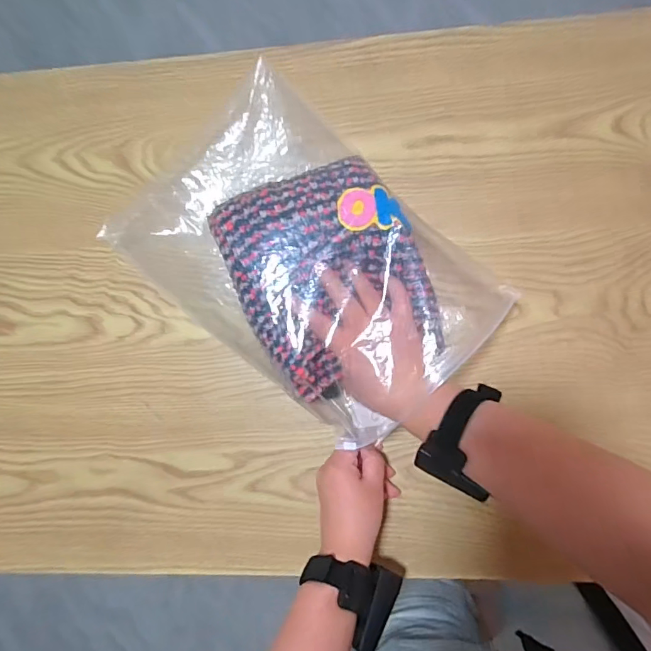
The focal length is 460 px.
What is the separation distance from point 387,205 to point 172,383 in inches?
12.18

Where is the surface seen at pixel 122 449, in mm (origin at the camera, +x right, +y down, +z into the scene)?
(-229, 139, 521)

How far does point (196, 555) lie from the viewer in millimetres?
505

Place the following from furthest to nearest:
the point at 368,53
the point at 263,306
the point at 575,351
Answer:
the point at 368,53
the point at 575,351
the point at 263,306

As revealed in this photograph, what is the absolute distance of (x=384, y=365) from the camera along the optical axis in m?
0.40

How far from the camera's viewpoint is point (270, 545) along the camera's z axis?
0.50 metres

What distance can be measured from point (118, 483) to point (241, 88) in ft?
1.53

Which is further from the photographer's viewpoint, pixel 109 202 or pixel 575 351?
pixel 109 202

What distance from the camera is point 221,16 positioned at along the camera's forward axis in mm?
1369

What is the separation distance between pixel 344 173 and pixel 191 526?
0.41 meters

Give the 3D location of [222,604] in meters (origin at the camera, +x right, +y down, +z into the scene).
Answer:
(-0.286, 0.772, 1.290)

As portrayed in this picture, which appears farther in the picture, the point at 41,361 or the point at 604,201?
the point at 41,361

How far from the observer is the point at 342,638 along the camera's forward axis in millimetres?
371

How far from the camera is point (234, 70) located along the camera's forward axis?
1.736 ft

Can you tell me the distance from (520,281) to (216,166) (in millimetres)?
357

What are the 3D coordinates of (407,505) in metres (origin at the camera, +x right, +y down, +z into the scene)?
(0.086, 0.188, 0.482)

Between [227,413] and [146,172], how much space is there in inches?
11.71

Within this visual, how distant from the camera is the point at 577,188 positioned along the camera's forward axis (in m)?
0.48

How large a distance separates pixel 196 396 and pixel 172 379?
33 millimetres

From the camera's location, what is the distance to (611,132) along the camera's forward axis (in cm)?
47.7

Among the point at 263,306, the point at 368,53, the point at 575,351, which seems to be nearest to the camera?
the point at 263,306

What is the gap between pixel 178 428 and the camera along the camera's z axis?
520 mm
